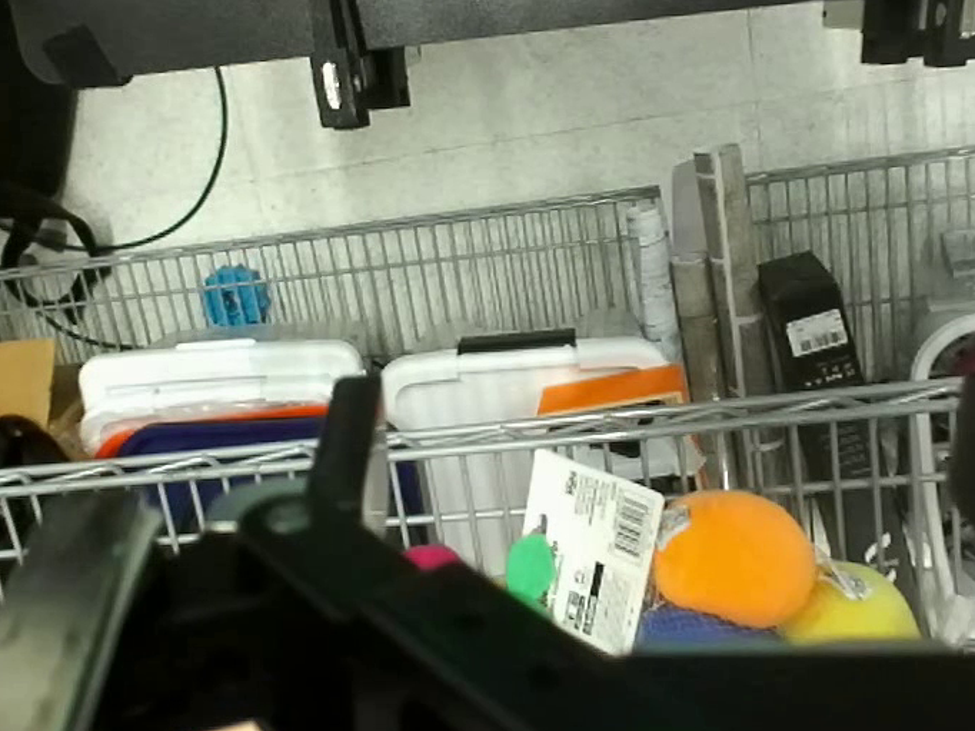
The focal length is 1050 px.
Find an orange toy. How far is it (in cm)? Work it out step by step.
Position in the image: (734, 558)
Edges: (661, 541), (815, 574)
Size in the image = √((815 - 661)² + (574 - 541)²) = 157 px
Actual size ≈ 7.8 cm
Depth = focal length · actual size / size in the image = 1050 · 7.8 / 157 = 52.2 cm
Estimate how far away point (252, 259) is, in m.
1.299
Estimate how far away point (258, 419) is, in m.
1.023
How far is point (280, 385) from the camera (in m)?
1.042
